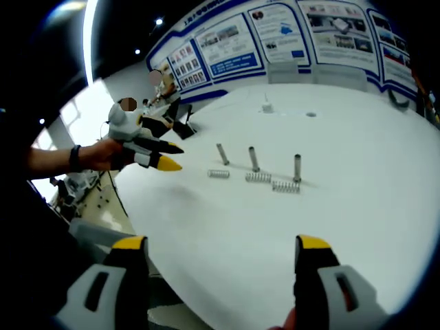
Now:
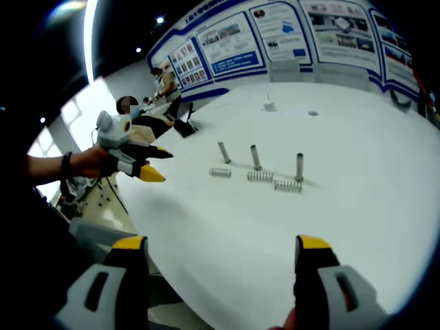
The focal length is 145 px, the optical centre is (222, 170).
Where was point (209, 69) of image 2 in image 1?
[208, 70]
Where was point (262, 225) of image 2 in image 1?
[261, 226]
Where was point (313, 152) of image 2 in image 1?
[311, 152]
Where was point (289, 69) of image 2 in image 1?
[288, 70]
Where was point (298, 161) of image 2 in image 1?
[295, 162]
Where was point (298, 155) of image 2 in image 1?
[296, 156]
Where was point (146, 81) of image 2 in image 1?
[144, 83]
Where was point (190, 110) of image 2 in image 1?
[188, 112]
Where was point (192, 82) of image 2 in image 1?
[191, 84]
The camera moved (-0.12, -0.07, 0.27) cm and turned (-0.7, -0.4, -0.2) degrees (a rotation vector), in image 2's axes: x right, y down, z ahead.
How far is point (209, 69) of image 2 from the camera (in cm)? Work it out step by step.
In image 1: (208, 70)
Lens distortion: too large to triangulate
Depth by eye ≈ 235.5 cm
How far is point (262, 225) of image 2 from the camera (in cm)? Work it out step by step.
In image 1: (261, 226)
Lens distortion: too large to triangulate
Depth by eye ≈ 20.5 cm
